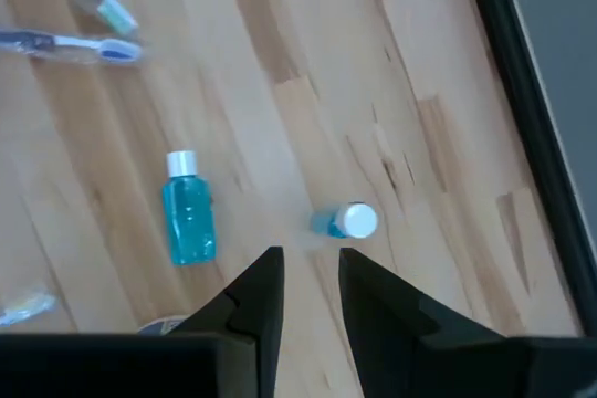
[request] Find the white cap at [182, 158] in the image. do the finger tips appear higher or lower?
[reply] lower
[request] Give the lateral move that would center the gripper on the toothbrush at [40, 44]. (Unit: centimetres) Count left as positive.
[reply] +19.9
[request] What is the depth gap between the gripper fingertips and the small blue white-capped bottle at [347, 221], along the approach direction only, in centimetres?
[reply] 12.0
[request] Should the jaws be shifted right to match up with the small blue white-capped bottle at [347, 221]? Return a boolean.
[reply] true
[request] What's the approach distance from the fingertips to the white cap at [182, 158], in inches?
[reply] 7.2
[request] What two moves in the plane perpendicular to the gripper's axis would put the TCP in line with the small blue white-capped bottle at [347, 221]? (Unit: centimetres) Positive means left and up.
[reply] -3.5, -4.0
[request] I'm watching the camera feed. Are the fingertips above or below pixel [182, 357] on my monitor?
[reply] above
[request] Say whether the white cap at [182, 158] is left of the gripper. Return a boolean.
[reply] true
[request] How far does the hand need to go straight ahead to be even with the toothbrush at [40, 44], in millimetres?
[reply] 210
